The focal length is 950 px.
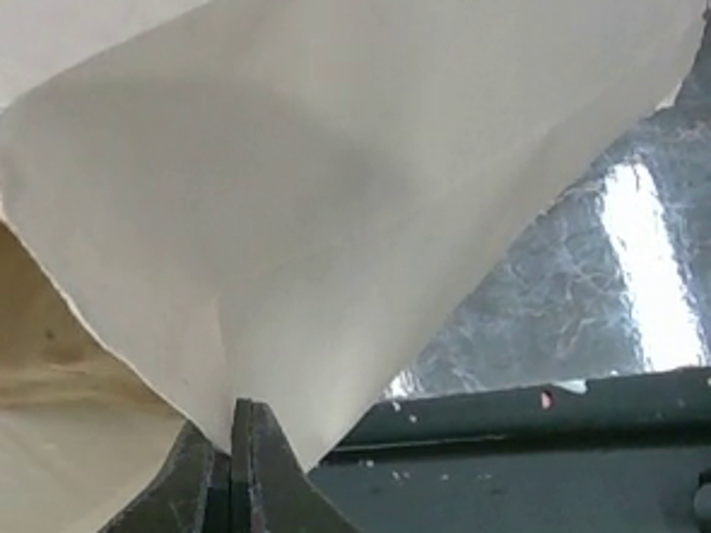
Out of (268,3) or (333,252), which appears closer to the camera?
(268,3)

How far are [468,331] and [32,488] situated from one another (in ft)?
0.773

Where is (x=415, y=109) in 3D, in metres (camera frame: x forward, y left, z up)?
(0.160, -0.010, 0.026)

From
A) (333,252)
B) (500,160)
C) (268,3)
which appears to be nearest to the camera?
(268,3)

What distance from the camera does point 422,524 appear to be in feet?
1.410

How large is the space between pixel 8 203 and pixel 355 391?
0.286ft

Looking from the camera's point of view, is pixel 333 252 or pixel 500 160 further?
pixel 500 160

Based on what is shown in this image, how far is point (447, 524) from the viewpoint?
0.421 meters

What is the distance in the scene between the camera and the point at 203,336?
5.33 inches

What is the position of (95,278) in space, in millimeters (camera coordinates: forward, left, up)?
(116, 33, -2)

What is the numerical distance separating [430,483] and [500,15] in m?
0.288

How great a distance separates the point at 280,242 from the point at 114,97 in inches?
1.65

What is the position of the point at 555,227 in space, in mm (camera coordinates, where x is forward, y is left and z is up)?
(360, -73, 14)

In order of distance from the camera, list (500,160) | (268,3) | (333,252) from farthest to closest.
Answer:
(500,160) → (333,252) → (268,3)

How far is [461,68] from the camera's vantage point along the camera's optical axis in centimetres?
16.7

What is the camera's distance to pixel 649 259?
1.125ft

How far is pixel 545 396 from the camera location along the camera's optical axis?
0.383m

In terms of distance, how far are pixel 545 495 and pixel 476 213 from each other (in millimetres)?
231

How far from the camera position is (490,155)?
186mm

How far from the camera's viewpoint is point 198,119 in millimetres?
122

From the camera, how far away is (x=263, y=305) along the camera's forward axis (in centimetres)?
14.5
